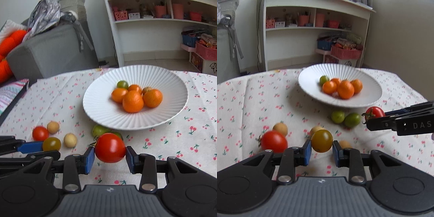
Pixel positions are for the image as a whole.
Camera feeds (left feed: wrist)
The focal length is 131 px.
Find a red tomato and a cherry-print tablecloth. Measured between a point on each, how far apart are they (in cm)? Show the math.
Red tomato: pixel (110, 147), depth ≈ 13.1 cm
Cherry-print tablecloth: pixel (207, 133), depth ≈ 18.0 cm
Difference across the image ≈ 17.1 cm
Depth difference = 18.0 − 13.1 = 4.9 cm
Straight-line distance = √(difference across the image² + depth difference²) = √(17.1² + 4.9²) = 17.8 cm
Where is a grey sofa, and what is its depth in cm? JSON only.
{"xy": [54, 51], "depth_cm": 53.9}
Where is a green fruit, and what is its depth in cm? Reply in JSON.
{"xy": [122, 84], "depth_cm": 28.0}
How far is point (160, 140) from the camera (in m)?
0.20
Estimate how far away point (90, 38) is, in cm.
99.4
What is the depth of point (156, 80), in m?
0.28
